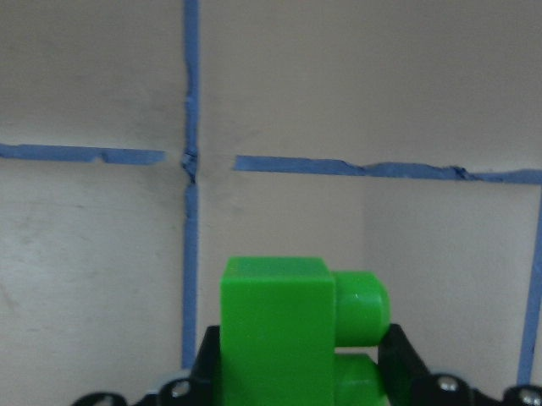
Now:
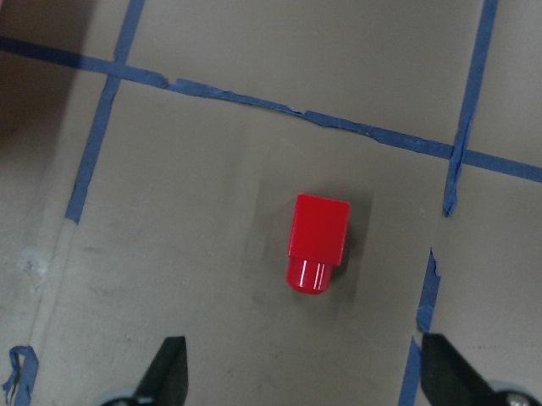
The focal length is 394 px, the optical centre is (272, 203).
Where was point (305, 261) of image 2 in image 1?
out of view
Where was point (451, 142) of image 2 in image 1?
out of view
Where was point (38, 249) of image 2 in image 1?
out of view
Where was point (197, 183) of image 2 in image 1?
out of view
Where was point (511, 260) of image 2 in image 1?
out of view
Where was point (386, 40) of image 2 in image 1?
out of view
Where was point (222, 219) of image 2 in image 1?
out of view
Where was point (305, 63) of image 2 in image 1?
out of view
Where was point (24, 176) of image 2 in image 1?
out of view
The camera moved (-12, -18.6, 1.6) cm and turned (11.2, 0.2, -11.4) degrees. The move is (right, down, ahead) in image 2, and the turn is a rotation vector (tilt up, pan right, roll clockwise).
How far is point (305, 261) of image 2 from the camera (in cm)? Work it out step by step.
Same point in image 1: out of view, so can't triangulate
Depth by eye ≈ 22.9 cm
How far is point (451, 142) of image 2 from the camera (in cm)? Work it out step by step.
Same point in image 1: out of view, so can't triangulate
Depth by eye ≈ 26.2 cm
